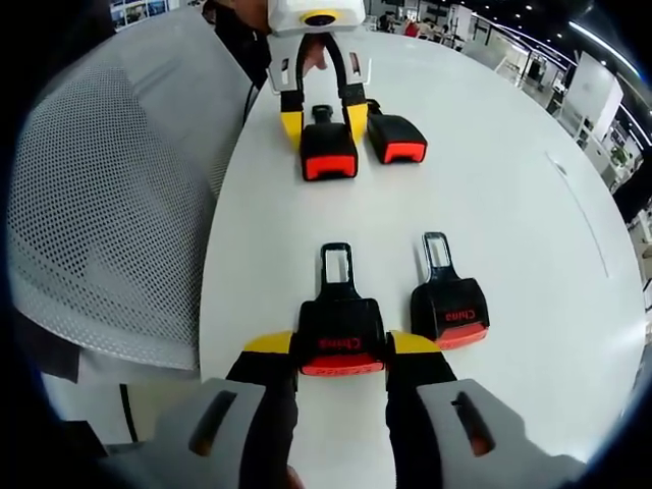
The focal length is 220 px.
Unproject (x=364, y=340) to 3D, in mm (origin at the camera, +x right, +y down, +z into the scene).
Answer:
(18, 55, 113)

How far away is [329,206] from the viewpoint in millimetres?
182

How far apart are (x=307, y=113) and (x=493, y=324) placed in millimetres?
330

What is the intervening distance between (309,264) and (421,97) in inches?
14.64

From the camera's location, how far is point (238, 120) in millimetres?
271

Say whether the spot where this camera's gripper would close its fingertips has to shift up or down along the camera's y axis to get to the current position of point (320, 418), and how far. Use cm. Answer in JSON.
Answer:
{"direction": "down", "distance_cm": 4.9}

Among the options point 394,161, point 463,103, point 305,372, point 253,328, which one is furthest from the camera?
point 463,103

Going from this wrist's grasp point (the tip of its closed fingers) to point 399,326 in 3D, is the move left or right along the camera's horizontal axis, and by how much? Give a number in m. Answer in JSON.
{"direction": "right", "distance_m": 0.042}

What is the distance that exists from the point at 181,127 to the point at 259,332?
0.22m

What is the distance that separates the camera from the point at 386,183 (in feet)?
0.64

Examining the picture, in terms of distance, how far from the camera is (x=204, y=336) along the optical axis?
5.00 inches

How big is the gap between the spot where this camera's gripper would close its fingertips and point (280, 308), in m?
0.05

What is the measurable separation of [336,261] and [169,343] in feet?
0.47

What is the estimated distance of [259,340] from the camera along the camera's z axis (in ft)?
0.31

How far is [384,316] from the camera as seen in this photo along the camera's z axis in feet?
0.45

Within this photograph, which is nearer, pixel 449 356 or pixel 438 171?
pixel 449 356

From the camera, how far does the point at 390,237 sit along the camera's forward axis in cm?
16.8

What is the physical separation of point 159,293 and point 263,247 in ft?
0.31

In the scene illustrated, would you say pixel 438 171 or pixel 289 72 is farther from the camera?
pixel 438 171

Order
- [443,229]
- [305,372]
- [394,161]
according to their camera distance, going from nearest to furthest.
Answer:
[305,372] < [443,229] < [394,161]

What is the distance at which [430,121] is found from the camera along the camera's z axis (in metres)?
0.26

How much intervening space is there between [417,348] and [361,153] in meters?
0.20

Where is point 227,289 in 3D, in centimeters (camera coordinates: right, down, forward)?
(-7.8, 3.4, 14.5)

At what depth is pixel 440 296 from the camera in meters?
0.12

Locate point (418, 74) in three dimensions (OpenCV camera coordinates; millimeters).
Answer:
(212, -418, 379)

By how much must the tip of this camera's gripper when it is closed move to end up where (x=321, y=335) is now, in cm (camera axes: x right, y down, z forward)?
(-1.0, -1.0, -1.1)

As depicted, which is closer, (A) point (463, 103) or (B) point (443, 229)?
(B) point (443, 229)
